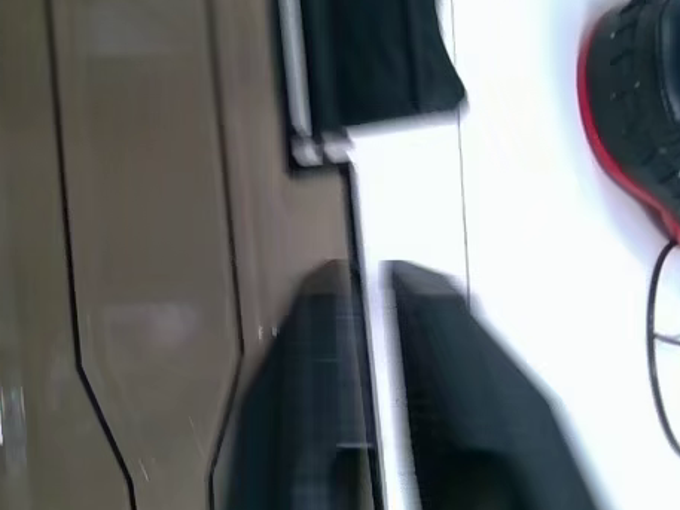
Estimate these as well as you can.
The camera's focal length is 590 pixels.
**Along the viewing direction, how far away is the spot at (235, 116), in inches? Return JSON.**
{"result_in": 4.7}

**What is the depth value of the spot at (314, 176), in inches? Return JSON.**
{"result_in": 4.6}

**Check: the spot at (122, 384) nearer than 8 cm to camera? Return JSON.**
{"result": false}

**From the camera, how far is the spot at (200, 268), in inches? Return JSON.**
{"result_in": 4.9}

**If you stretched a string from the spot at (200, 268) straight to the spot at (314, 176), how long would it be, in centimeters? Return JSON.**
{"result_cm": 3.2}

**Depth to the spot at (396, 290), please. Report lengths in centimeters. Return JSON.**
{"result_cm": 8.5}

